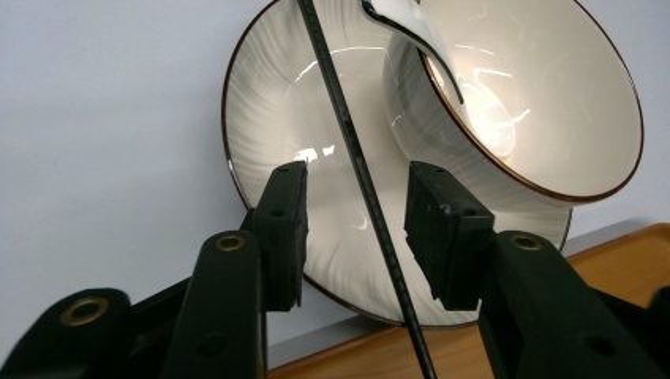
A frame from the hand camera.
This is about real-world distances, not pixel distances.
Determine the distance from the spot at [465, 245] to the spot at [620, 225].

21.8 cm

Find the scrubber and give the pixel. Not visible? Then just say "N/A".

N/A

Find the real distance, not the image one, between the white spoon at [411, 26] and the spot at [637, 226]. Not visible? Then just say "N/A".

23.5 cm

depth from camera for the spot at [632, 30]

30.4 cm

